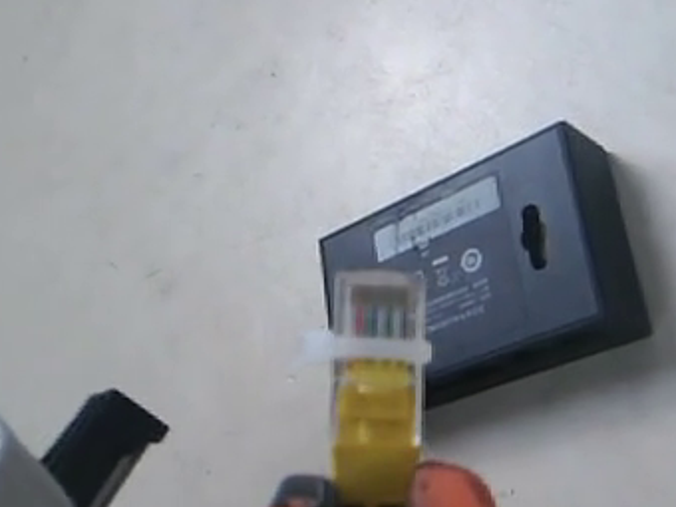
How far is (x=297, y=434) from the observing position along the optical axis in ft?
0.999

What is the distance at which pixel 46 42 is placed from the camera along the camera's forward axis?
1.580 ft

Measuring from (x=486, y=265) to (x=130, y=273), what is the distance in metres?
0.190

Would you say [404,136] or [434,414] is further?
[404,136]

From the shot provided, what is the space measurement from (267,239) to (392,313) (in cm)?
20.8

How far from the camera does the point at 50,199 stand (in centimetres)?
44.4

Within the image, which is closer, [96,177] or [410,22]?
[410,22]

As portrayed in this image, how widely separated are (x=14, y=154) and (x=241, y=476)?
0.766 feet

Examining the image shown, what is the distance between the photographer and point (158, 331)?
1.205 feet

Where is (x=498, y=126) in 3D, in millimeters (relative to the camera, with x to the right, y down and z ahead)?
(46, -36, 279)

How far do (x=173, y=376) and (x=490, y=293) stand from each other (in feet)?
0.511

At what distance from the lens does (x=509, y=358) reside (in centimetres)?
23.4

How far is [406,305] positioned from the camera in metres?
0.133

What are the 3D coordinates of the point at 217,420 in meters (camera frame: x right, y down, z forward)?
(-0.041, 0.057, 0.332)

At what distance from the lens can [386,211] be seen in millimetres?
266

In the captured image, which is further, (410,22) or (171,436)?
(171,436)

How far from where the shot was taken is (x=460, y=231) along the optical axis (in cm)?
24.7
